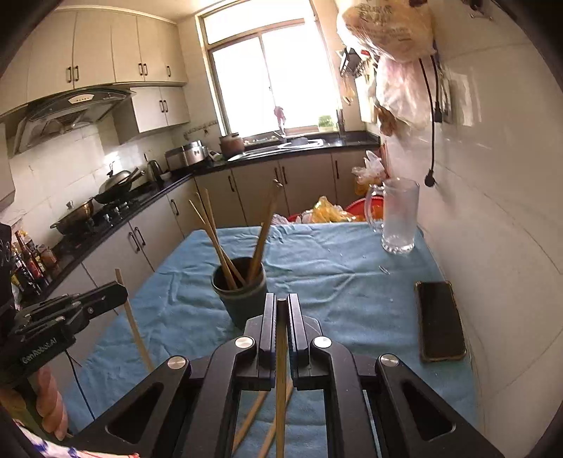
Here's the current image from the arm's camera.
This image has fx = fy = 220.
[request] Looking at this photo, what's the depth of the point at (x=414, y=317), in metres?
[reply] ~0.29 m
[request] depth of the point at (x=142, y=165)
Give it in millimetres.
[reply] ~1638 mm
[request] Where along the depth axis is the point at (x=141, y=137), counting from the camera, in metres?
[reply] ~1.53 m
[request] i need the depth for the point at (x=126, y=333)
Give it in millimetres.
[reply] ~356 mm
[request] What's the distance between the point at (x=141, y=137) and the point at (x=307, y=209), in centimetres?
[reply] ~164 cm
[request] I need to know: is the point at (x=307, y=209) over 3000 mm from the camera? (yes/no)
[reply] no
